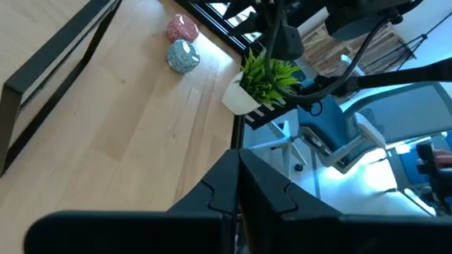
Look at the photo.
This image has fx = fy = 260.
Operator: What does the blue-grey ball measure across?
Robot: Around 6.1 cm across.
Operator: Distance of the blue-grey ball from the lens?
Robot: Roughly 48.8 cm from the viewpoint.
